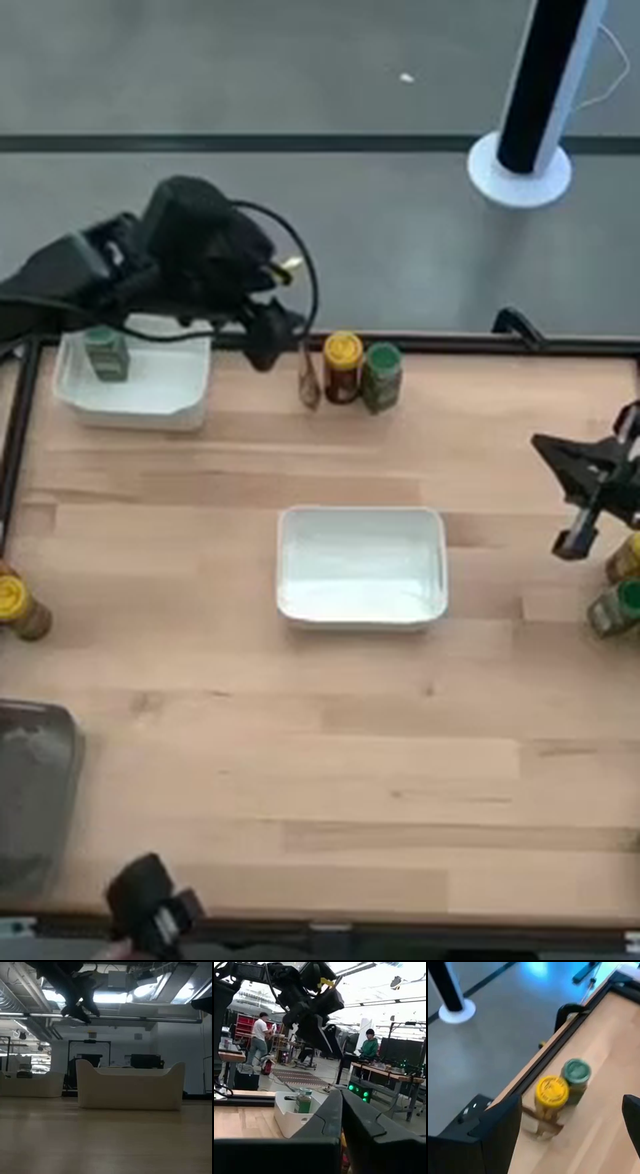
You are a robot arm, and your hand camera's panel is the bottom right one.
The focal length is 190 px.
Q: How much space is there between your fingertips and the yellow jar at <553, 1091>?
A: The gap is 16.5 cm.
